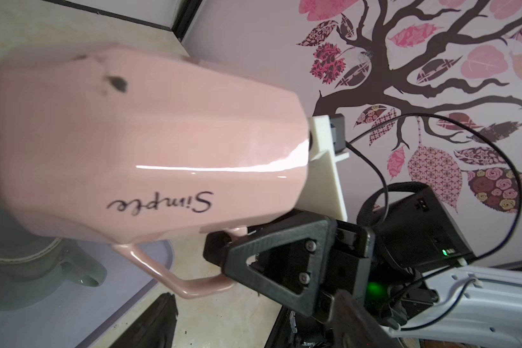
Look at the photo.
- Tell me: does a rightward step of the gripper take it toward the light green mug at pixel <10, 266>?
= No.
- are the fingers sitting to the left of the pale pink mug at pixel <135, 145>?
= No.
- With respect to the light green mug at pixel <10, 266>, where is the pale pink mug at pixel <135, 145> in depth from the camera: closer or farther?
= closer
